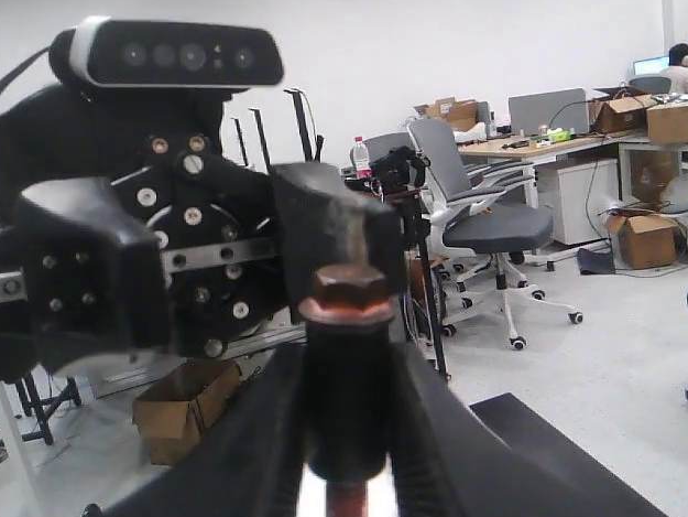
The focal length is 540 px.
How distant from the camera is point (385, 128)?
14.786 feet

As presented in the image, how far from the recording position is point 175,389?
7.168 feet

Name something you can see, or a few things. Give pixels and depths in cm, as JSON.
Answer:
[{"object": "sleeve", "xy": [347, 408], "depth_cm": 10.7}]

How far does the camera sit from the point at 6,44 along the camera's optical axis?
130.89 inches

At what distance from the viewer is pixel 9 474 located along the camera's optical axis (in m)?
2.219

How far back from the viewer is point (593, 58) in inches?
185.51

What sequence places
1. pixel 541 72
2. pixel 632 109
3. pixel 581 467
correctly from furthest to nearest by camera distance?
pixel 541 72 > pixel 632 109 > pixel 581 467

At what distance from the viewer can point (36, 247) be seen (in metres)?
0.144

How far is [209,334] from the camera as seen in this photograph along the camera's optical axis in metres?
0.188

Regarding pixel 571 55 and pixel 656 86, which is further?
pixel 571 55

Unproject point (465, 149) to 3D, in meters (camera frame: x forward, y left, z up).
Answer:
(3.882, -0.880, 0.792)

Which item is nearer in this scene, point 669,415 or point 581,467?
point 581,467

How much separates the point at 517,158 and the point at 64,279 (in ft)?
11.173

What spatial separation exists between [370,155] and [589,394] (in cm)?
123.7

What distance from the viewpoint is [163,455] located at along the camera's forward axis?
2.060m

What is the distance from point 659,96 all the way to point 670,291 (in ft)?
4.139

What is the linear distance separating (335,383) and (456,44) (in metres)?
4.813

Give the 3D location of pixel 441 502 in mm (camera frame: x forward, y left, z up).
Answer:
(69, -12, -30)
